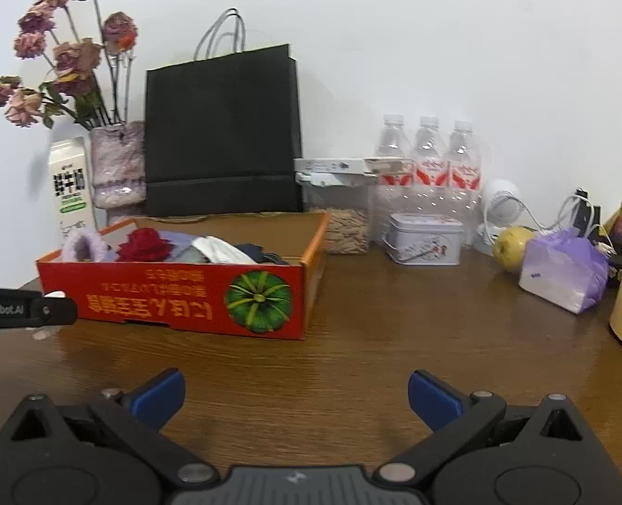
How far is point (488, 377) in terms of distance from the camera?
23.3 centimetres

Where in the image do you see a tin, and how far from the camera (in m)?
(427, 239), 0.471 m

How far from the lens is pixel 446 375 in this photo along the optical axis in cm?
24.0

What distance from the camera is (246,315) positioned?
0.951ft

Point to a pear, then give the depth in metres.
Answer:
(512, 249), 0.421 metres

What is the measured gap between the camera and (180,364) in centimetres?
25.6

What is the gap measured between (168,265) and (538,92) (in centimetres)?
68.2

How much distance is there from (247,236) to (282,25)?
39.3 centimetres

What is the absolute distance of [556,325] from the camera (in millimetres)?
300

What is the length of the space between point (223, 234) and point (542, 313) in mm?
451

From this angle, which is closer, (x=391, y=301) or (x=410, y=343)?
(x=410, y=343)

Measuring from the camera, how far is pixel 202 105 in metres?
0.48

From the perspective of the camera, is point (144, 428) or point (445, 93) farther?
point (445, 93)

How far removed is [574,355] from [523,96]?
49.4cm

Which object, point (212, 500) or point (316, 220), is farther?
point (316, 220)

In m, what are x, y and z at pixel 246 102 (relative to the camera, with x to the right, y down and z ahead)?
(-0.091, -0.222, 0.465)

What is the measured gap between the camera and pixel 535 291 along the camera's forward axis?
14.54 inches

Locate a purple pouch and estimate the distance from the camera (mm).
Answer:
(568,270), 328 mm

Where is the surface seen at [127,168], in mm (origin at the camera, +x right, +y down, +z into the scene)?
(-305, -149, 509)

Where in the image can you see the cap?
(54,295)

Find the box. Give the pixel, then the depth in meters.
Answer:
(177, 300), 0.295 meters

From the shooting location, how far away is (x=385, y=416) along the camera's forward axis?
202mm
